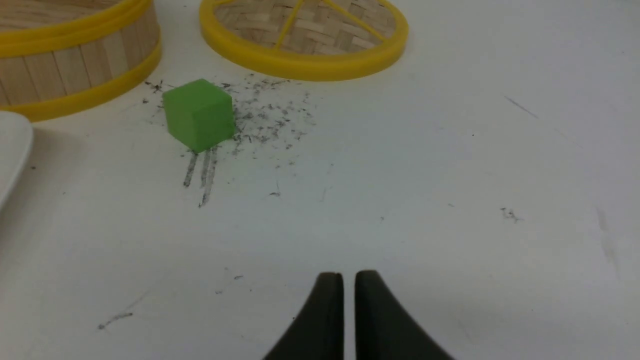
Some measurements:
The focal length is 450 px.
Operator: After the wrist spins the camera 360 degrees about its viewing axis, where does the plate located at 16,130 appear, left or right? Return JSON.
Robot: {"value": "left"}
Operator: Does the part of the plate located at 16,130 lie within pixel columns 0 to width / 2? Return JSON.
Robot: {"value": "yes"}
Operator: Which side of the frame should the arm head for if it wants to avoid the green block located at 198,104: left or right? Return JSON.
Robot: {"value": "right"}
